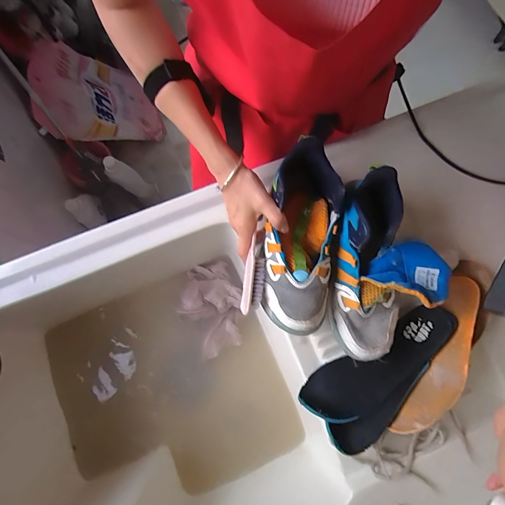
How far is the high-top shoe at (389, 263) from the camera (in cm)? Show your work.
Opposite edges: (381, 166), (381, 358)
Physical span across the line of sight ≈ 23.8 cm
Span in pixels = 358 - 166 = 192 px
Focal length ≈ 300 px
Distance from the camera = focal length · physical span / span in pixels = 300 · 23.8 / 192 = 37.2 cm
